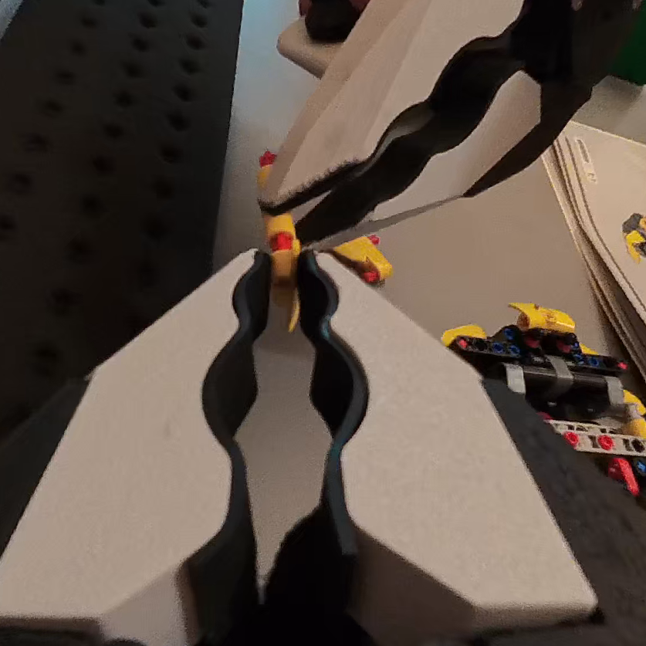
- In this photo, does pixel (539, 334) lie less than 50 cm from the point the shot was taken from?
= Yes.
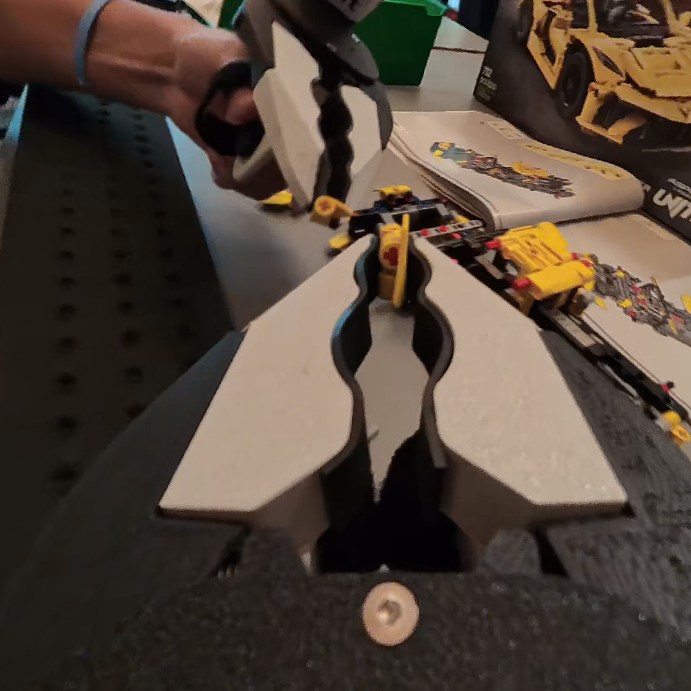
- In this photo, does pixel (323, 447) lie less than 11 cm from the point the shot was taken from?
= Yes.
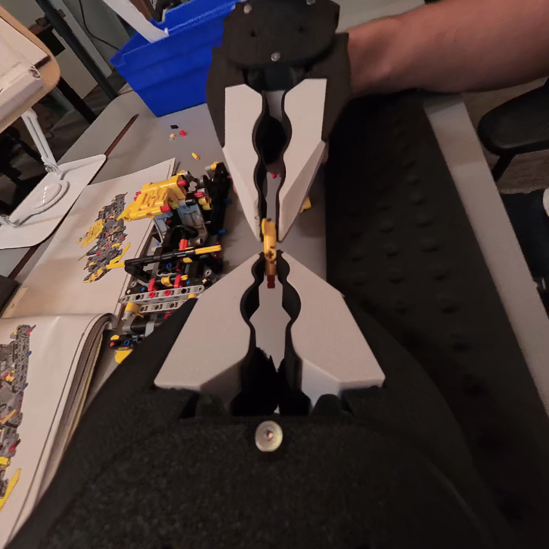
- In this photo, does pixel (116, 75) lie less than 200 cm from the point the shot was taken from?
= No.
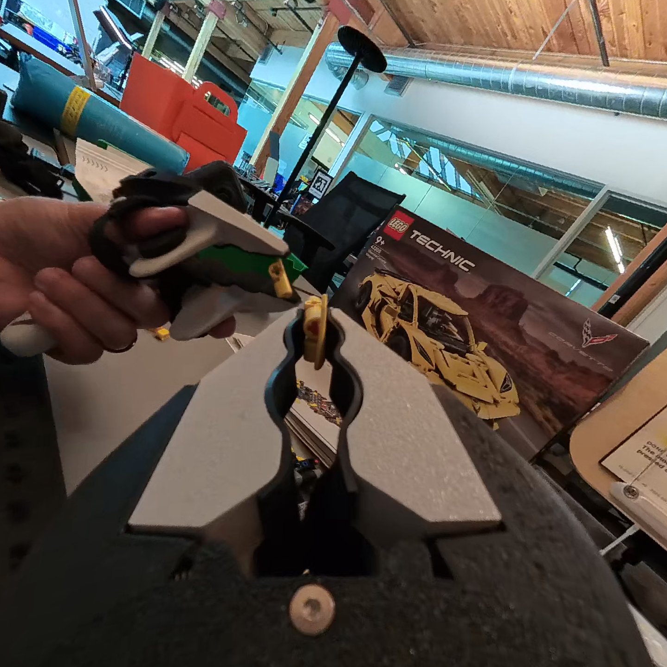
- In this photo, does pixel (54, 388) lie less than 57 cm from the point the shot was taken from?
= Yes.
